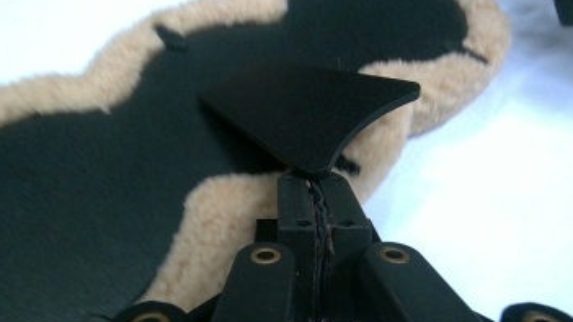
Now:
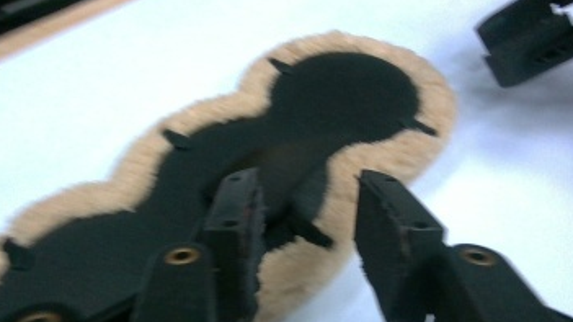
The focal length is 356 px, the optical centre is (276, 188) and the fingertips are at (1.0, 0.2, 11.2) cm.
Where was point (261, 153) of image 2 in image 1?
[273, 63]
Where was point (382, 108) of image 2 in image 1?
[423, 28]
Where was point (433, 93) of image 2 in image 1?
[484, 17]
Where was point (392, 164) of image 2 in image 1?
[434, 88]
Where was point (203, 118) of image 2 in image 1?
[206, 17]
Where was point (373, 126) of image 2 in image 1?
[410, 46]
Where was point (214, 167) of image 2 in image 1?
[214, 73]
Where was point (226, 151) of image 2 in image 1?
[229, 56]
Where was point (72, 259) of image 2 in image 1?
[26, 160]
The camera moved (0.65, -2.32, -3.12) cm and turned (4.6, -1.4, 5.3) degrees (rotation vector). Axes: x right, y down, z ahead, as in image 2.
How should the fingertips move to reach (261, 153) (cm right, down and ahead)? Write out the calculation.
Match in image 1: (273, 63)
Lens distortion: small
With the camera's turn undone = (273, 63) rotated by (-4.6, 1.4, -5.3) degrees = (272, 95)
Shift in y = 95 − 153 = -58 px
Pixels from centre = 95 − 188 = -93 px
Depth = (focal length × move down − pixels from centre × move ahead) / shift = (356 × (-2.32) − (-93) × (-3.12)) / (-58) = (-825.92 − 290.16) / (-58) = -1116.08 / (-58) = 19.2 cm
Right of the camera = (x − centre x) × depth / focal length = (261 − 276) × 19.2 / 356 = -0.8 cm
Down from the camera = (y − centre y) × depth / focal length = (153 − 188) × 19.2 / 356 = -1.9 cm
Offset = (right, down, depth) − fingertips = (-0.8, -1.9, 19.2) − (1.0, 0.2, 11.2) = (-1.8, -2.1, 8.0) cm
Between the fingers? no
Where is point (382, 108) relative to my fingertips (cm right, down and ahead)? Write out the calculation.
Match in image 1: (423, 28)
Lens distortion: small
With the camera's turn undone = (423, 28) rotated by (-4.6, 1.4, -5.3) degrees = (414, 47)
Shift in y = 47 − 108 = -61 px
Pixels from centre = 47 − 188 = -141 px
Depth = (focal length × move down − pixels from centre × move ahead) / shift = (356 × (-2.32) − (-141) × (-3.12)) / (-61) = (-825.92 − 439.92) / (-61) = -1265.84 / (-61) = 20.8 cm
Right of the camera = (x − centre x) × depth / focal length = (382 − 276) × 20.8 / 356 = 6.2 cm
Down from the camera = (y − centre y) × depth / focal length = (108 − 188) × 20.8 / 356 = -4.7 cm
Offset = (right, down, depth) − fingertips = (6.2, -4.7, 20.8) − (1.0, 0.2, 11.2) = (5.2, -4.9, 9.6) cm
Between the fingers? no
